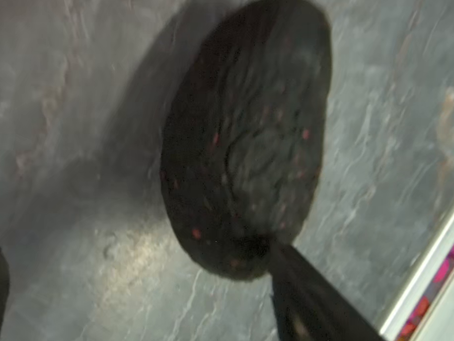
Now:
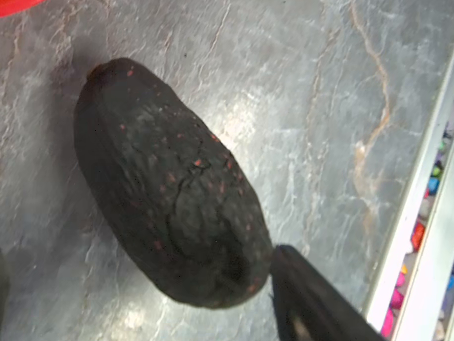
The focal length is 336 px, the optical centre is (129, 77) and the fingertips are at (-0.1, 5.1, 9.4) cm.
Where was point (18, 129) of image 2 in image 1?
[85, 40]
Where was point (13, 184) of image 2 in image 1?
[79, 97]
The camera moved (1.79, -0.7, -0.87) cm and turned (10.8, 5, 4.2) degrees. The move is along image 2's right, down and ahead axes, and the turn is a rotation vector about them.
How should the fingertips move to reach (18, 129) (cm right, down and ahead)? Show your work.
Same point in image 1: (85, 40)
Lens distortion: small
With the camera's turn undone = (85, 40) rotated by (-10.8, -5, -4.2) degrees = (55, 108)
Shift in x = 55 - 18 = 37 px
Pixels from centre = 55 - 129 = -74 px
Depth = (focal length * move right - pixels from centre * move ahead) / shift = (336 * 1.79 - (-74) * (-0.87)) / 37 = (601.44 - 64.38) / 37 = 537.06 / 37 = 14.5 cm
Right of the camera = (x - centre x) * depth / focal length = (18 - 129) * 14.5 / 336 = -4.8 cm
Down from the camera = (y - centre y) * depth / focal length = (129 - 77) * 14.5 / 336 = 2.2 cm
From the fingertips = (right, down, depth) - fingertips = (-4.8, 2.2, 14.5) - (-0.1, 5.1, 9.4) = (-4.7, -2.9, 5.1) cm
Would closing now pinch that exact spot? no
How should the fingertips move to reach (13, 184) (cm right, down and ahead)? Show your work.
Same point in image 1: (79, 97)
Lens distortion: small
With the camera's turn undone = (79, 97) rotated by (-10.8, -5, -4.2) degrees = (51, 168)
Shift in x = 51 - 13 = 38 px
Pixels from centre = 51 - 129 = -78 px
Depth = (focal length * move right - pixels from centre * move ahead) / shift = (336 * 1.79 - (-78) * (-0.87)) / 38 = (601.44 - 67.86) / 38 = 533.58 / 38 = 14.0 cm
Right of the camera ~ -4.9 cm
Down from the camera ~ 4.2 cm
From the fingertips = (right, down, depth) - fingertips = (-4.9, 4.2, 14.0) - (-0.1, 5.1, 9.4) = (-4.8, -0.9, 4.6) cm
Would closing now pinch that exact spot? no
